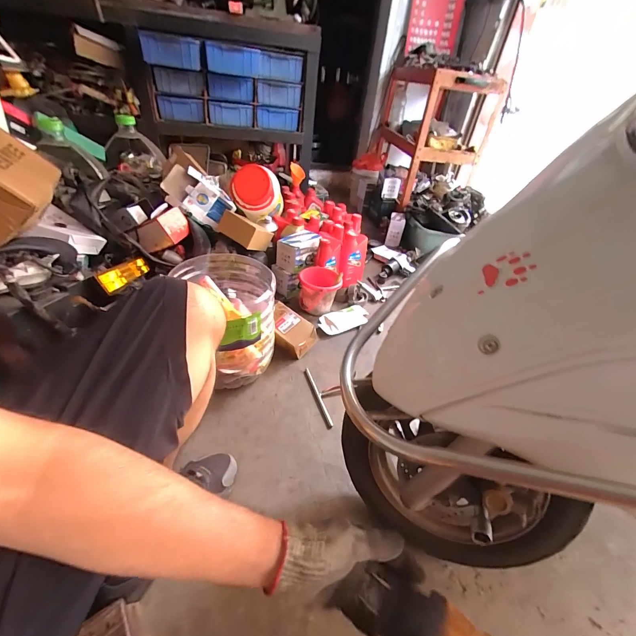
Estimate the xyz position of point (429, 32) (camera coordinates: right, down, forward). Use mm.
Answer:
(709, -1807, 2008)

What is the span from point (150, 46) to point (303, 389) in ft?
4.481

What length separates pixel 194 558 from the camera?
27.7cm

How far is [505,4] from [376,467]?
2526 millimetres

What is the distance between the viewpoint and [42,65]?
1325 millimetres

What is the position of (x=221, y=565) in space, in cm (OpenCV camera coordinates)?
(-8.6, 22.0, 28.4)

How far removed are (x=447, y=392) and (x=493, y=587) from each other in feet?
1.783

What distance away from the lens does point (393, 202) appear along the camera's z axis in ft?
6.440

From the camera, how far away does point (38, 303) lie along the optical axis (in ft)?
2.254

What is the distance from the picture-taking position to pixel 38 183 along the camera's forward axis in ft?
2.550

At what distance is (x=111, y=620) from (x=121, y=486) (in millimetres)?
310

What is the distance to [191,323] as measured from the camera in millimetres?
369

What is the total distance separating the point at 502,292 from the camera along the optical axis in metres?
0.295

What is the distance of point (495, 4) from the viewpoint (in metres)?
1.801

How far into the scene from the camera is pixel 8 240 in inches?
26.32

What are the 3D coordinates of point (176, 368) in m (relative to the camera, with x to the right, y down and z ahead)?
(-0.160, 0.057, 0.360)

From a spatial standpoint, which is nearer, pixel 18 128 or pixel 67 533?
pixel 67 533

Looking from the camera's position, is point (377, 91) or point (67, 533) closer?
point (67, 533)

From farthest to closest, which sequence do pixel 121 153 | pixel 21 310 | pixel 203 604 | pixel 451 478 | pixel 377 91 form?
pixel 377 91 > pixel 121 153 > pixel 21 310 > pixel 203 604 > pixel 451 478

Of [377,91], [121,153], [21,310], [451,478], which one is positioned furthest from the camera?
[377,91]

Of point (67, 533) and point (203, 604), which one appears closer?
point (67, 533)

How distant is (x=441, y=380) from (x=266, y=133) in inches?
64.32

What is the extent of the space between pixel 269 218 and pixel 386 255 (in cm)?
68.5
